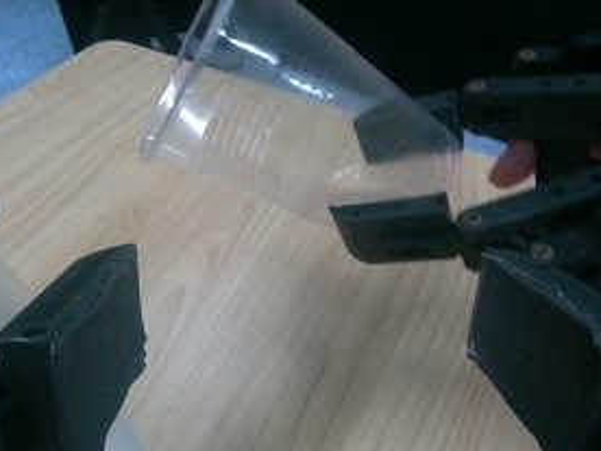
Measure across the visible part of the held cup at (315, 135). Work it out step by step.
Actual size ≈ 5.3 cm
Opposite edges: (289, 207), (348, 45)
Size in the image = √((348 − 289)² + (207 − 45)²) = 172 px
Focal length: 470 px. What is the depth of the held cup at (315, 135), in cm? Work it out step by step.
Depth = focal length × actual size ÷ size in the image = 470 × 5.3 ÷ 172 = 14.5 cm
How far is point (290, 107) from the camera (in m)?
0.136
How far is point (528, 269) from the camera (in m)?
0.086
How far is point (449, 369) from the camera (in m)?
0.251
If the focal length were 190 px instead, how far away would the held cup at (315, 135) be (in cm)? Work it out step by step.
Depth = focal length × actual size ÷ size in the image = 190 × 5.3 ÷ 172 = 5.9 cm
